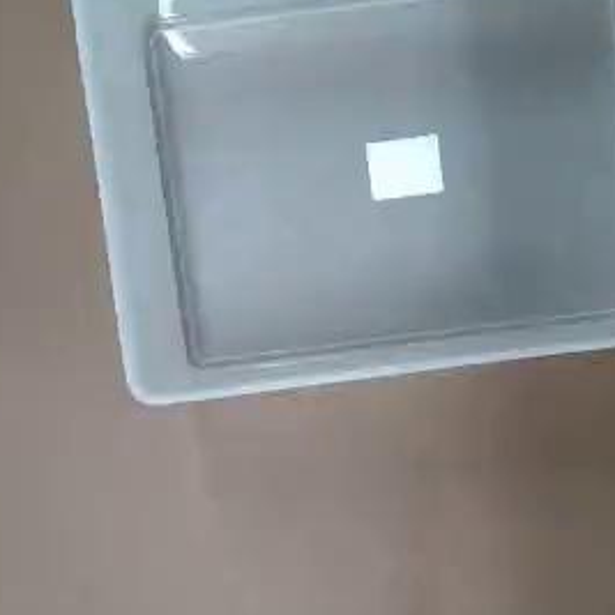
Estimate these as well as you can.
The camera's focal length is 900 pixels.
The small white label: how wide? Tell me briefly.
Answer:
Probably around 1.8 in.
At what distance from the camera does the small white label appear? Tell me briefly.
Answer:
Approximately 22.4 in.
